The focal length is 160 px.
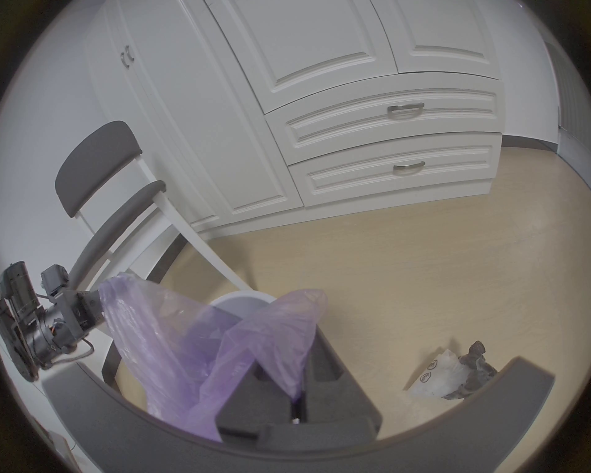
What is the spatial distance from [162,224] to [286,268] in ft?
1.303

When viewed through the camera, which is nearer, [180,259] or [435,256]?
[435,256]

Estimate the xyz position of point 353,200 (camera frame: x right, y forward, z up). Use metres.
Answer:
(0.220, 0.581, 0.135)

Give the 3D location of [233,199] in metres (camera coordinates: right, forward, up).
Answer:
(-0.274, 0.679, 0.165)

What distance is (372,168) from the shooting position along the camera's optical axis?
47.1cm

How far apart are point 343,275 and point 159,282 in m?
1.139

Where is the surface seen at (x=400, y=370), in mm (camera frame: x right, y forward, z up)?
(212, 227, -271)

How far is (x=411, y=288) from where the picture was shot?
34.0 cm

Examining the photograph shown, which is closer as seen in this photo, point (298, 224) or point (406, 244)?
point (406, 244)

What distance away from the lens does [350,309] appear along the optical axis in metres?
0.373

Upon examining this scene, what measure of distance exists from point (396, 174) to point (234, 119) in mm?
560

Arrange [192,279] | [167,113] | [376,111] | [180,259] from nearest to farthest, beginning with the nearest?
[376,111], [167,113], [192,279], [180,259]

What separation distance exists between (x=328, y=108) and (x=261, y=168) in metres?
0.301

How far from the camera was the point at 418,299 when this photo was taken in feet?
1.030

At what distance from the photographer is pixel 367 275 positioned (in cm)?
41.9

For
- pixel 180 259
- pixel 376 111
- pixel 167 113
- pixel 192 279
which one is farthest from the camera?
pixel 180 259

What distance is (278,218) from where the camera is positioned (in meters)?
0.725

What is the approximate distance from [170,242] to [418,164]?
1.431 meters

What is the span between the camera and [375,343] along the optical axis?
290 millimetres

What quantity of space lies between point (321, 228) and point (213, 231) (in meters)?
0.637

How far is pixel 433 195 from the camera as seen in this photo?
0.479 m

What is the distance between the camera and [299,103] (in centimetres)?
37.1
